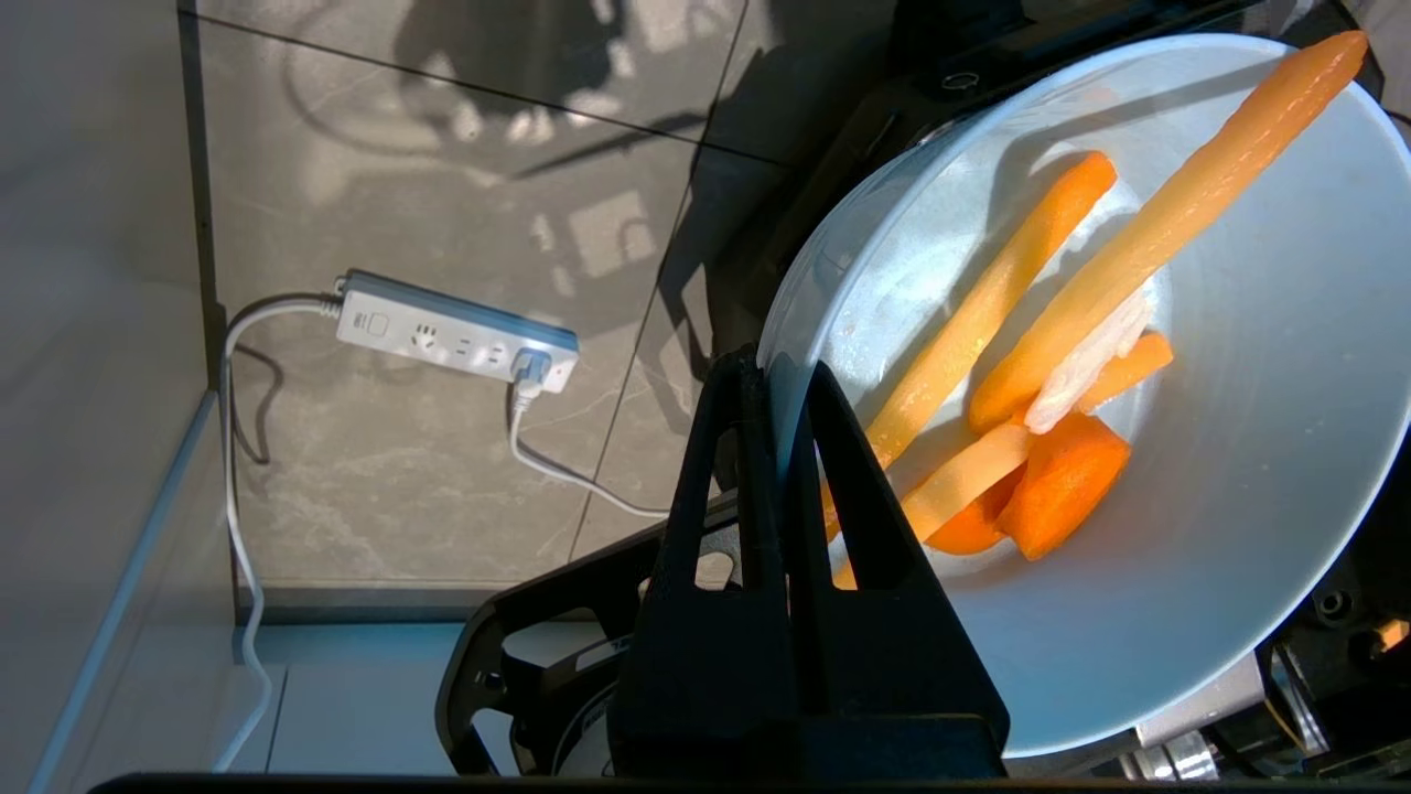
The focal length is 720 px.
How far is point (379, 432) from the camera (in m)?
0.721
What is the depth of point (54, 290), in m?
0.315
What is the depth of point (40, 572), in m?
0.327
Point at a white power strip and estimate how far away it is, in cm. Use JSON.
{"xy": [409, 321], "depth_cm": 62.9}
